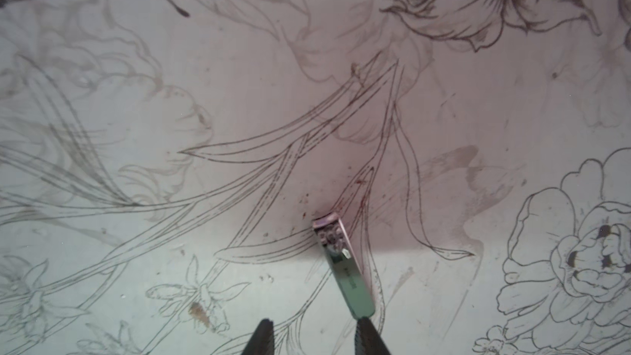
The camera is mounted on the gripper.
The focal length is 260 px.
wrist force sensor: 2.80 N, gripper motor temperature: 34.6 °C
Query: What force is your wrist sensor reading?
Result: My wrist force sensor reads 2.80 N.
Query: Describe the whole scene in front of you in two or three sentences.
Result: I'm looking at a pale surface covered with line drawings of flowers, stems and long leaves. A slim object, green at one end and shiny metal at the other, lies on it near the middle of the view. There are a few brownish marks on the surface, and the dark tips of my gripper show at the bottom edge.
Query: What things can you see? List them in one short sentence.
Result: I can see a small green and metallic object, a surface with a floral pattern, and two dark gripper tips.
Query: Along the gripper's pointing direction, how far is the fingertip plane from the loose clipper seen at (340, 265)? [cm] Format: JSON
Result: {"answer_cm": 2.9}
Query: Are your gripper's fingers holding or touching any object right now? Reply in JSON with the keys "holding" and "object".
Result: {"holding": false, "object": null}
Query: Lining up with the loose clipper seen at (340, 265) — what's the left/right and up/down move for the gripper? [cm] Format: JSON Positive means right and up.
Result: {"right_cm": 1.1, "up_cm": 0.5}
